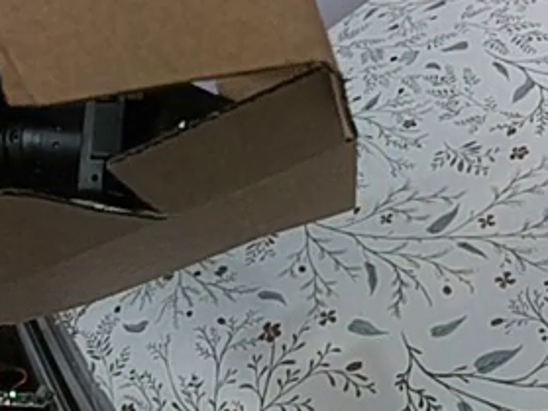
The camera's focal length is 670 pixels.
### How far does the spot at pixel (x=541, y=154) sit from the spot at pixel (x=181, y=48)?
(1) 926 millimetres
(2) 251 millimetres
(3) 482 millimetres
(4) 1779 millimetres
(3)

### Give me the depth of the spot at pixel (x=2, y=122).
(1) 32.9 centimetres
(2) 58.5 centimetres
(1)

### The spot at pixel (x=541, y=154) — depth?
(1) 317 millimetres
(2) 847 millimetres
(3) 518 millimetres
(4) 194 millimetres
(3)

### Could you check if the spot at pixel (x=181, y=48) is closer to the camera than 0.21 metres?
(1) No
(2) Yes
(2)

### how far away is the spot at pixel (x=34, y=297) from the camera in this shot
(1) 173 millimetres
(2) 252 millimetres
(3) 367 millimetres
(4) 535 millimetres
(1)

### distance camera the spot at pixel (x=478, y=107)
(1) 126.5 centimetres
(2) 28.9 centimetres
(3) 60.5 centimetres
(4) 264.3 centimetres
(3)

